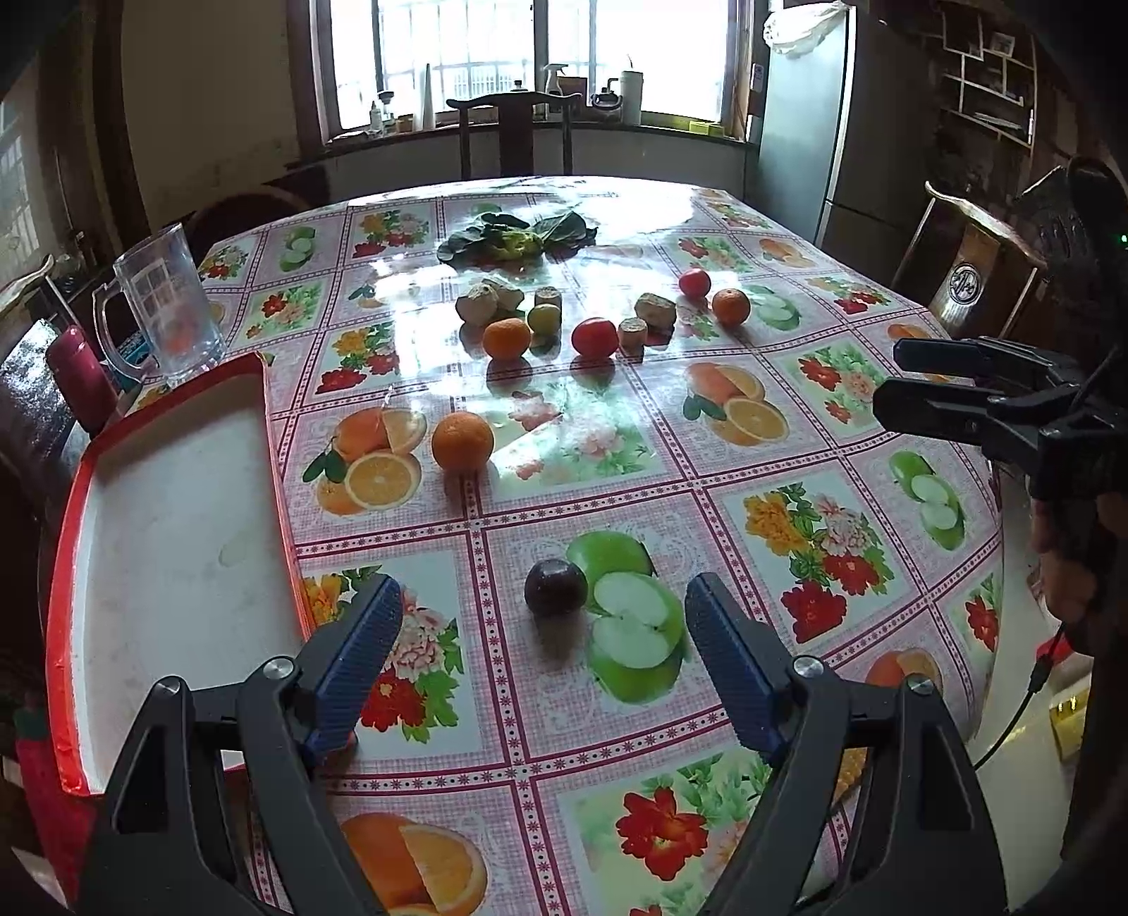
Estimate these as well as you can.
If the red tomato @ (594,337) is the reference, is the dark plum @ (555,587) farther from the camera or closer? Closer
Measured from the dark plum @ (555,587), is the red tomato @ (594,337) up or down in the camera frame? Up
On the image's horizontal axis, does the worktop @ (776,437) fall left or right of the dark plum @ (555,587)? Right
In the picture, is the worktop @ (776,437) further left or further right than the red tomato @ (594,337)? Right
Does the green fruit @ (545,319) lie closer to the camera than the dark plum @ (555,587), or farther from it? Farther
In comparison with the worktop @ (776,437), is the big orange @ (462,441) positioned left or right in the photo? Left
